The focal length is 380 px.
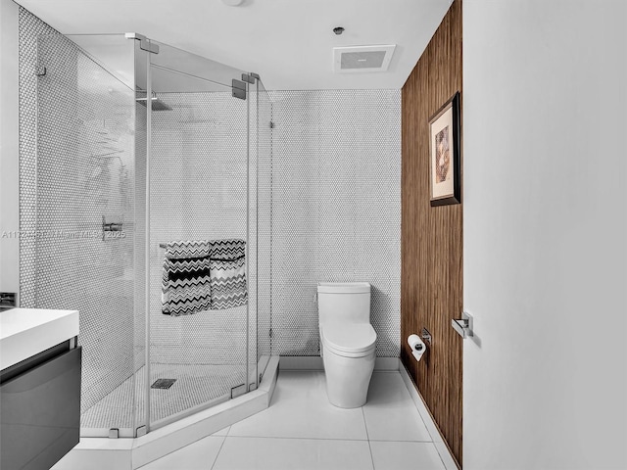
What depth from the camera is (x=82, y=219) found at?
1.97 meters

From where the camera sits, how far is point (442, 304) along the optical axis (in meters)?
2.01

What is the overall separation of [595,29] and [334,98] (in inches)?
97.8

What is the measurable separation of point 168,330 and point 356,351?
1147 millimetres

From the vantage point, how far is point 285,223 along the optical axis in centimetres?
320

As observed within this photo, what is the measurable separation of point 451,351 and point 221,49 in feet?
7.27

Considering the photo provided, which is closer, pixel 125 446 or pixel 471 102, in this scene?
pixel 471 102

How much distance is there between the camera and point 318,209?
3197 mm

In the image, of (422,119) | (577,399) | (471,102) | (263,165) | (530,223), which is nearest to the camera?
(577,399)

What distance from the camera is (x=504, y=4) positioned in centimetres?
126

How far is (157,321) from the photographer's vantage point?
2100 mm

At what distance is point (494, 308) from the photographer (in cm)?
135

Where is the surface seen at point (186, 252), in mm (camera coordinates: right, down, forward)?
(-728, 98, 2184)

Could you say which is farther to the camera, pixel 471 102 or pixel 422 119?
pixel 422 119

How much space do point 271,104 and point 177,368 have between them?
2.15 m

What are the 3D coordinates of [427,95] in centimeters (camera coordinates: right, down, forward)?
(69, -85, 231)

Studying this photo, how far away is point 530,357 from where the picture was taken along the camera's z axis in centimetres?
109

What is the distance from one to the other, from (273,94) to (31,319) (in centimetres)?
244

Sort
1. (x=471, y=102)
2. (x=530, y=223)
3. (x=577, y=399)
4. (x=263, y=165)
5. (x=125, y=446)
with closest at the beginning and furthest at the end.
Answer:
(x=577, y=399), (x=530, y=223), (x=471, y=102), (x=125, y=446), (x=263, y=165)

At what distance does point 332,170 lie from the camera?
3189 mm

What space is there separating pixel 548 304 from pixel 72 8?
2426 millimetres

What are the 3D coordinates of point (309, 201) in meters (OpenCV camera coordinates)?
(-0.04, -0.28, 3.20)

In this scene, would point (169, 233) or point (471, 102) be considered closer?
point (471, 102)
